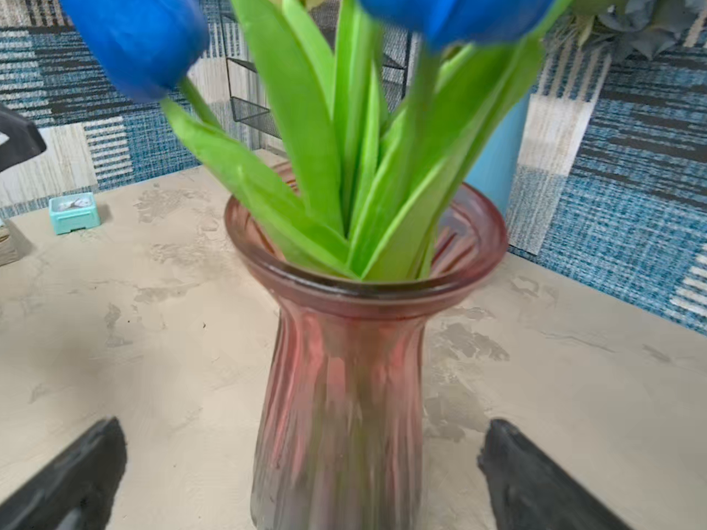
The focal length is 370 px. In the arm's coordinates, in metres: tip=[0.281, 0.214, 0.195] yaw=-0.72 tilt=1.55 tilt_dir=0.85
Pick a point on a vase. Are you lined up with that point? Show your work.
Vase: at (344, 394)
Going straight down, the gripper lands: below the image
Error right in the image ≈ 0.017 m
Error up in the image ≈ 0.038 m
Image right, in the arm's axes = (cos(yaw), sin(yaw)) = (cos(-0.72), sin(-0.72)) = (0.752, -0.659)
Image up, in the arm's axes = (-sin(yaw), cos(yaw)) = (0.659, 0.752)
Move = error right × image right + error up × image up = 0.017 × (0.752, -0.659) + 0.038 × (0.659, 0.752) = (0.038, 0.017) m
Goal = tip + move = (0.281, 0.214) + (0.038, 0.017) = (0.319, 0.231) m
Length of the move = √(0.038² + 0.017²) = 0.042 m
Lined up (within 0.02 m)? 0.042 ≥ 0.02, so no
